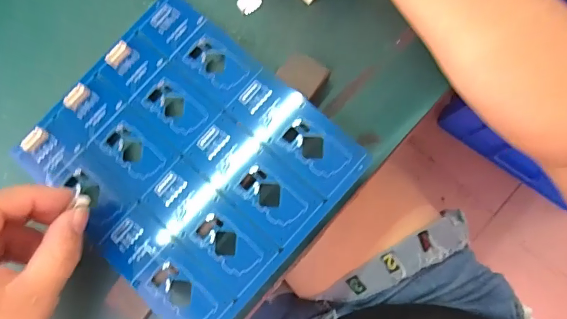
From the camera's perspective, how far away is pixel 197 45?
28.7 cm

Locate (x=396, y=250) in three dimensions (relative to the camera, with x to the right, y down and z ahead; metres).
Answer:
(0.101, 0.081, 0.367)

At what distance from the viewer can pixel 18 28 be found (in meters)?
0.314

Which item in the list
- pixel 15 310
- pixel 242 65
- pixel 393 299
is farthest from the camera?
pixel 393 299

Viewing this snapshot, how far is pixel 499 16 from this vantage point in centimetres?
24.5

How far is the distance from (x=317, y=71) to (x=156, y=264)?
0.530 feet

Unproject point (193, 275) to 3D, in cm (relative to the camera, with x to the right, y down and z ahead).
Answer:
(-5.6, 7.2, 25.5)

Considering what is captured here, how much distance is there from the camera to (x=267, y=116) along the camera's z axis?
270mm

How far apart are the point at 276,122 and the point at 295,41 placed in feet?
0.222

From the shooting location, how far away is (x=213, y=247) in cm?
25.7

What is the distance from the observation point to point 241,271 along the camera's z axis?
251 millimetres

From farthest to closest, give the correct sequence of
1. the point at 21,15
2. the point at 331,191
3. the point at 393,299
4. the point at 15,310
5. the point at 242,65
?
1. the point at 393,299
2. the point at 21,15
3. the point at 242,65
4. the point at 331,191
5. the point at 15,310

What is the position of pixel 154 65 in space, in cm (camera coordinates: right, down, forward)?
(-8.8, -6.5, 28.7)

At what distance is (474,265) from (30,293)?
0.368 metres

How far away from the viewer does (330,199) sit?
0.830ft

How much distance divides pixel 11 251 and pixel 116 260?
5.8cm

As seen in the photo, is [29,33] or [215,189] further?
[29,33]

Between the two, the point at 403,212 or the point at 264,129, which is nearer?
the point at 264,129

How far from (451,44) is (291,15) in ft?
0.366

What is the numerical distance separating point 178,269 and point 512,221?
1.077 metres

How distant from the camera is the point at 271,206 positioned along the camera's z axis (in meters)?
0.257

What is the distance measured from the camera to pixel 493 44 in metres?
0.253

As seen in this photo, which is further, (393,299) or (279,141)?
(393,299)
